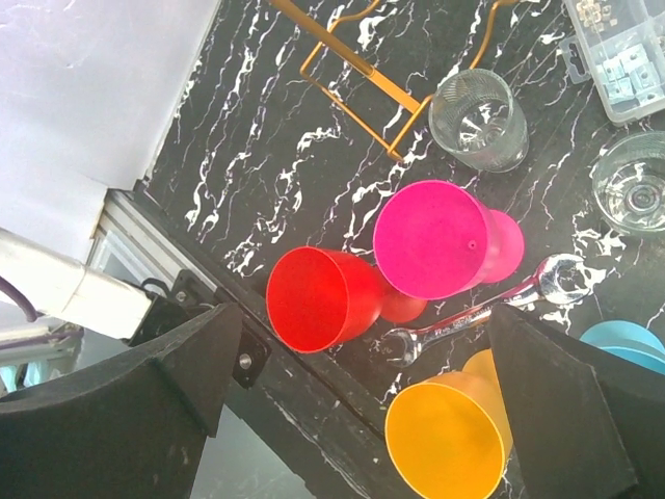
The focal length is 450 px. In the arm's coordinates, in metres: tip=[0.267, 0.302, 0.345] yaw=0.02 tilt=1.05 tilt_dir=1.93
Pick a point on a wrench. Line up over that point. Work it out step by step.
Wrench: pixel (557, 283)
Going straight down, the gripper lands at: (531, 297)
Error right in the image ≈ 0.025 m
Error up in the image ≈ 0.013 m
Image right, in the arm's axes = (cos(yaw), sin(yaw)) = (cos(0.02), sin(0.02)) = (1.000, 0.020)
Image up, in the arm's axes = (-sin(yaw), cos(yaw)) = (-0.020, 1.000)
Move = error right × image right + error up × image up = 0.025 × (1.000, 0.020) + 0.013 × (-0.020, 1.000) = (0.025, 0.013) m
New position = tip + move = (0.267, 0.302) + (0.025, 0.013) = (0.292, 0.315) m
Distance to move = √(0.025² + 0.013²) = 0.028 m
Already lined up (within 0.02 m)? 0.028 ≥ 0.02, so no
